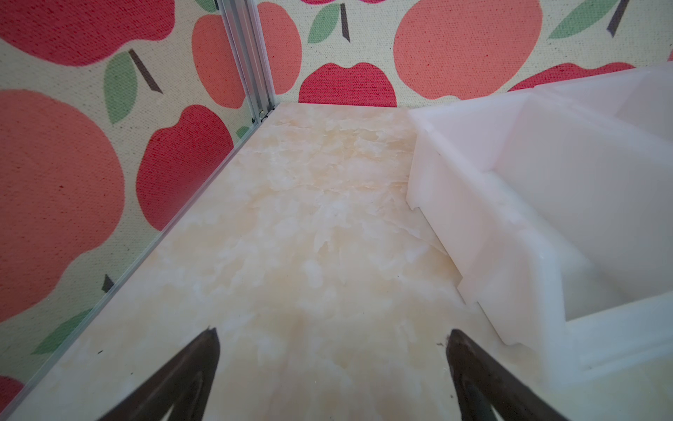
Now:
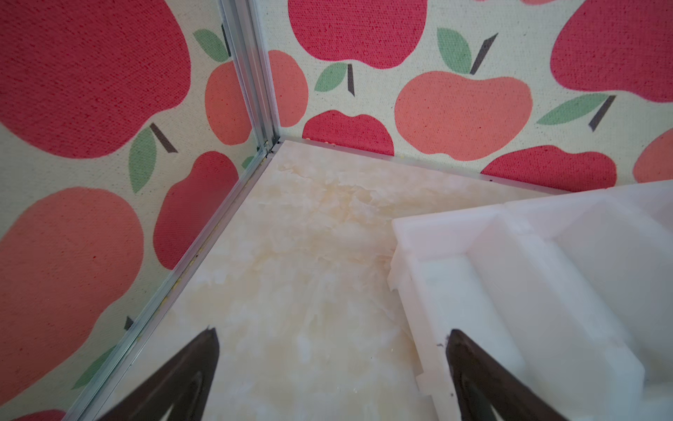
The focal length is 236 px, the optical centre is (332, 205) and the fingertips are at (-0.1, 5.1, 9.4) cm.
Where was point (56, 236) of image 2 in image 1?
[10, 145]
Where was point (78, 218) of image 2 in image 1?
[39, 131]
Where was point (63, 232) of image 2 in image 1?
[20, 143]
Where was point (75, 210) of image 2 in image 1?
[35, 120]
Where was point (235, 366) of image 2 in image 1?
[230, 299]
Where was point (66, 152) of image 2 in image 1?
[23, 45]
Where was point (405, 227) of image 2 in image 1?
[425, 114]
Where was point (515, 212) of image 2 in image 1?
[549, 92]
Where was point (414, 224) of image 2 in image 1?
[435, 112]
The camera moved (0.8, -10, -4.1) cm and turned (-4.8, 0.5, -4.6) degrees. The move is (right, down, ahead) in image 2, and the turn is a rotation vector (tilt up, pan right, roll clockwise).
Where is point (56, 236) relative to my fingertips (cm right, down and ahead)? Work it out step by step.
In image 1: (10, 145)
Lens distortion: small
With the camera's turn undone = (10, 145) rotated by (4.8, -0.5, 4.6) degrees = (1, 95)
Disparity in y = 95 - 236 = -141 px
Pixels from centre = 95 - 205 = -110 px
Depth = (focal length · move down - pixels from centre · move ahead) / disparity = (236 · (-10) - (-110) · (-4.1)) / (-141) = (-2360 - 451) / (-141) = -2811 / (-141) = 19.9 cm
Right of the camera = (x - centre x) · depth / focal length = (56 - 332) · 19.9 / 236 = -23.3 cm
Down from the camera = (y - centre y) · depth / focal length = (236 - 205) · 19.9 / 236 = 2.6 cm
From the fingertips = (right, down, depth) - fingertips = (-23.3, 2.6, 19.9) - (-0.1, 5.1, 9.4) = (-23.2, -2.5, 10.5) cm
Between the fingers? no
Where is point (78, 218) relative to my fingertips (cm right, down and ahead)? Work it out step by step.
In image 1: (39, 131)
Lens distortion: small
With the camera's turn undone = (39, 131) rotated by (4.8, -0.5, 4.6) degrees = (31, 83)
Disparity in y = 83 - 218 = -135 px
Pixels from centre = 83 - 205 = -122 px
Depth = (focal length · move down - pixels from centre · move ahead) / disparity = (236 · (-10) - (-122) · (-4.1)) / (-135) = (-2360 - 500.2) / (-135) = -2860.2 / (-135) = 21.2 cm
Right of the camera = (x - centre x) · depth / focal length = (78 - 332) · 21.2 / 236 = -22.8 cm
Down from the camera = (y - centre y) · depth / focal length = (218 - 205) · 21.2 / 236 = 1.2 cm
From the fingertips = (right, down, depth) - fingertips = (-22.8, 1.2, 21.2) - (-0.1, 5.1, 9.4) = (-22.7, -3.9, 11.8) cm
Between the fingers? no
